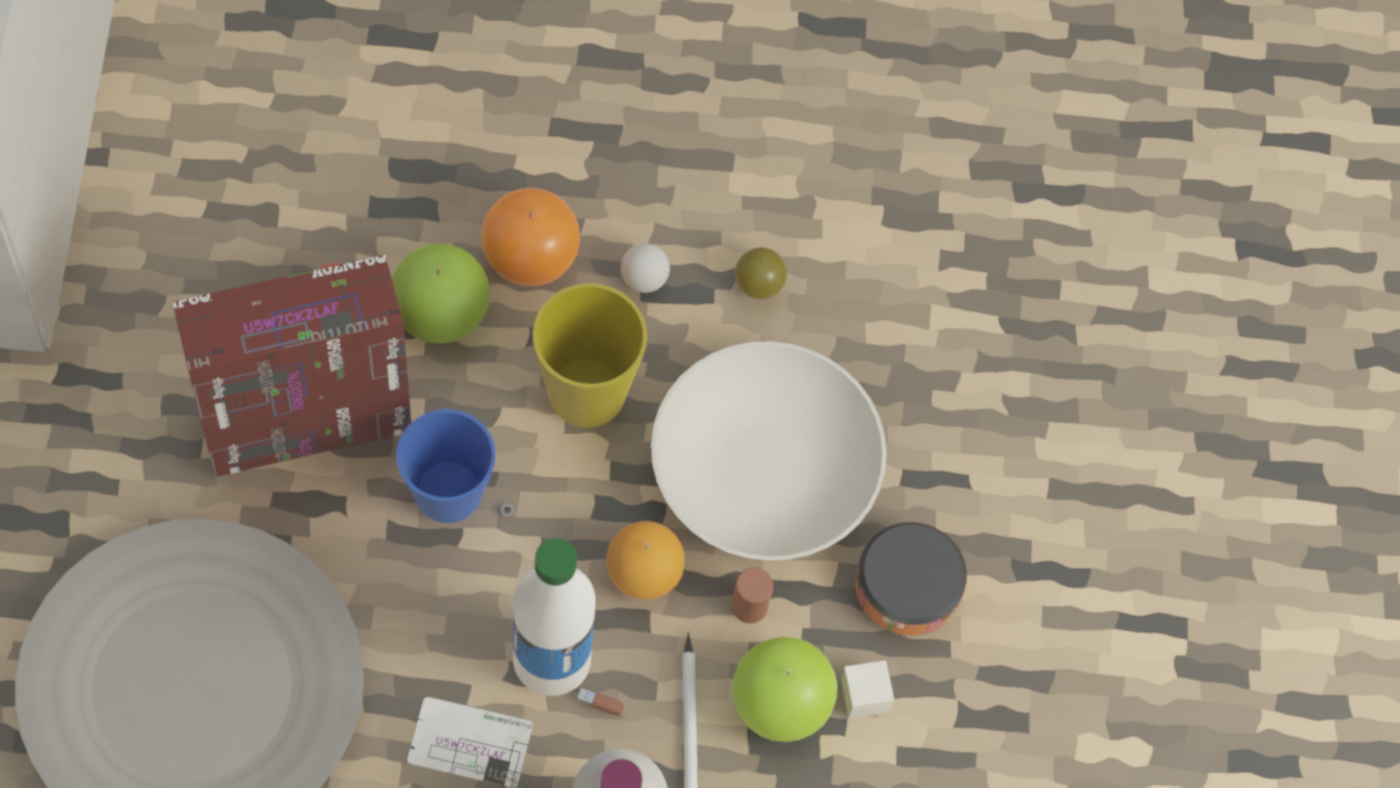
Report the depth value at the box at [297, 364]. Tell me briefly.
It's about 2.23 meters away.
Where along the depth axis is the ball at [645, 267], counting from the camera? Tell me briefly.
I'd say 2.43 meters.
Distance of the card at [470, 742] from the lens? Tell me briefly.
Its depth is about 2.31 meters.
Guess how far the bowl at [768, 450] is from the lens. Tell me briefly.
2.41 meters.
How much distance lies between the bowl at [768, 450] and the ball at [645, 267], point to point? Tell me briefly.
Estimated: 0.18 meters.
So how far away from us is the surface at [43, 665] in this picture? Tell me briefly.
Estimated at 2.30 meters.
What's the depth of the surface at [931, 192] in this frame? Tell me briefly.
Somewhere near 2.51 meters.
